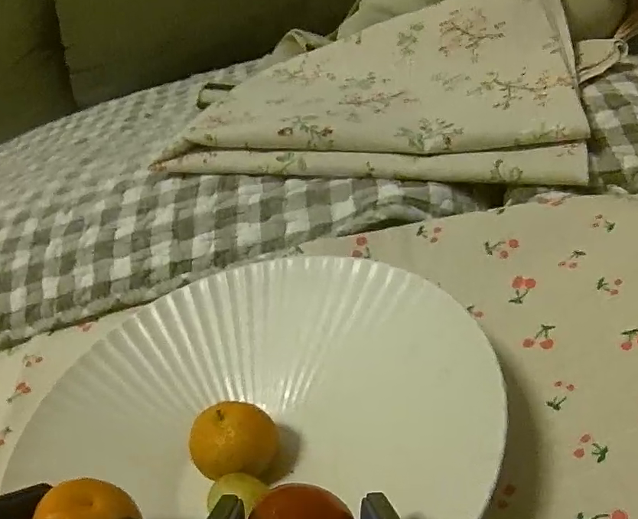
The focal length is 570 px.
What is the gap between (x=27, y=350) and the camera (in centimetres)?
36.1

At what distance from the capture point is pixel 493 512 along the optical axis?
0.598ft

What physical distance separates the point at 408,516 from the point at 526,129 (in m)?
0.252

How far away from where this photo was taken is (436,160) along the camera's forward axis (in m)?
0.347

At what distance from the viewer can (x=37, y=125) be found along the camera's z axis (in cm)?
85.9

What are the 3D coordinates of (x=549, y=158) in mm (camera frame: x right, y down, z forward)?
(136, -65, 320)

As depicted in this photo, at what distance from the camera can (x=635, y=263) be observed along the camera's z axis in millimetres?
242

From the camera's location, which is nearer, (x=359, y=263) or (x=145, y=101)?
(x=359, y=263)

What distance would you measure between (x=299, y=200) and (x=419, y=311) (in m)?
0.147

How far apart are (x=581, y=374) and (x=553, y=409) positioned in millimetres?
20

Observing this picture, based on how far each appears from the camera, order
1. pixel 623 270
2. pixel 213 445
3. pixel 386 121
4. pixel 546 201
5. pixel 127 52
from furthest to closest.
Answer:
pixel 127 52
pixel 386 121
pixel 546 201
pixel 623 270
pixel 213 445

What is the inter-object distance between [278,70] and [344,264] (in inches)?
13.02

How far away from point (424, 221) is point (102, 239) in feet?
0.725

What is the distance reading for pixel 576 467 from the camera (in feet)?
0.598

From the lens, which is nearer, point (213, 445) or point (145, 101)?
point (213, 445)

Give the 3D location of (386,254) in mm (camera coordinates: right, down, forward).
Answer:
(36, -3, 306)

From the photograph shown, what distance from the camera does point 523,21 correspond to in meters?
0.408

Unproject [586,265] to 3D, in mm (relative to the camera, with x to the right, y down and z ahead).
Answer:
(130, -2, 258)

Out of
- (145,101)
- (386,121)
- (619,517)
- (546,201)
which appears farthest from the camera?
(145,101)

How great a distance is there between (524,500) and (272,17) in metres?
0.723

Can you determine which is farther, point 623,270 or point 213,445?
point 623,270

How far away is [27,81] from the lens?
32.97 inches

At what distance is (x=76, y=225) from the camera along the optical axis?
0.403 m
